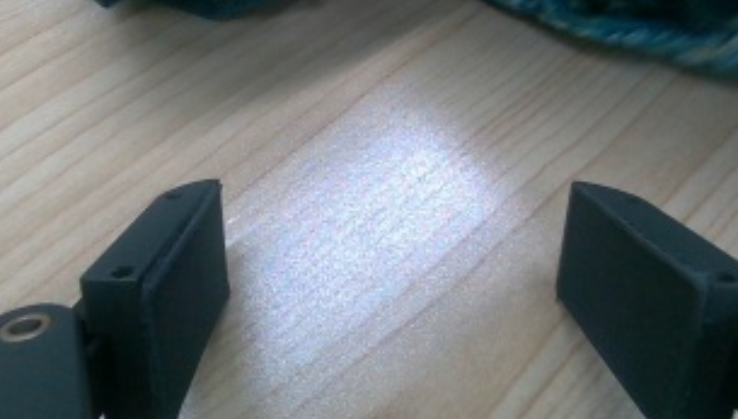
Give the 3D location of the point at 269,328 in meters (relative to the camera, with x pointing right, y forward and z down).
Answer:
(-0.019, 0.101, 0.023)

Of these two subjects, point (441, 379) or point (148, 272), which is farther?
point (441, 379)

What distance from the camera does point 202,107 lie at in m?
0.12

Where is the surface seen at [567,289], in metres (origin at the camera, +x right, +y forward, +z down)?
(0.039, 0.105, 0.016)

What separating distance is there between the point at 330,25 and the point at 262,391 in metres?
0.09

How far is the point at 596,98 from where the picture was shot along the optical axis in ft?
0.42

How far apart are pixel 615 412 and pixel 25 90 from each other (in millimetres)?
148

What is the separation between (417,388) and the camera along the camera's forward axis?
3.81 inches

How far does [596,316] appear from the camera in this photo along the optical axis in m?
0.09

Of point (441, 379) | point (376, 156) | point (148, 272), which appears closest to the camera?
point (148, 272)

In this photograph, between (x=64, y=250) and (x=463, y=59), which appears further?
(x=463, y=59)

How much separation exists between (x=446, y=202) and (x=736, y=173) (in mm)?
66

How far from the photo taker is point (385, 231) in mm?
111

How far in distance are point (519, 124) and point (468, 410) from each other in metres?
0.07

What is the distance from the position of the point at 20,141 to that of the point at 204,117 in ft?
0.14

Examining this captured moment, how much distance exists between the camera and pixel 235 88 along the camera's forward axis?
0.417 feet

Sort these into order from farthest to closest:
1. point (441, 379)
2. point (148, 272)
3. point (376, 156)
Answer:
point (376, 156)
point (441, 379)
point (148, 272)

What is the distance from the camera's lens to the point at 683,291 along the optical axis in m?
0.07

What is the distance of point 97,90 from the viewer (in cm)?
12.5

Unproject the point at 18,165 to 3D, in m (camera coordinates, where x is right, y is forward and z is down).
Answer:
(-0.080, 0.115, -0.010)

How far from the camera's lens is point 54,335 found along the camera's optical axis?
0.06m

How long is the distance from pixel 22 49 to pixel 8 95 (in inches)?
0.60
